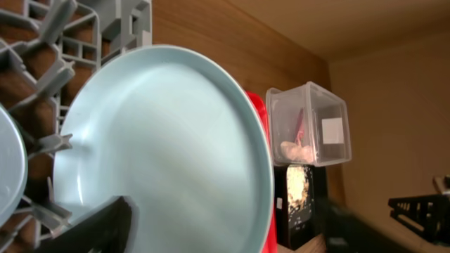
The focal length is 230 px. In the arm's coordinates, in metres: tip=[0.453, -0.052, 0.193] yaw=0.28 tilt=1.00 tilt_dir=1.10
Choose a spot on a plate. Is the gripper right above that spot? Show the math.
Plate: at (169, 150)
Spot straight below the gripper: (95, 189)
Error right in the image ≈ 0.028 m
Error up in the image ≈ 0.033 m
Image right, in the arm's axes = (cos(yaw), sin(yaw)) = (cos(0.28), sin(0.28)) = (0.961, 0.276)
Image up, in the arm's axes = (-sin(yaw), cos(yaw)) = (-0.276, 0.961)
Move = error right * image right + error up * image up = 0.028 * (0.961, 0.276) + 0.033 * (-0.276, 0.961) = (0.018, 0.039) m
Target = tip + move = (0.453, -0.052) + (0.018, 0.039) = (0.471, -0.013) m
Length of the move = sqrt(0.018^2 + 0.039^2) = 0.043 m
Lined up (within 0.02 m)? 0.043 >= 0.02, so no
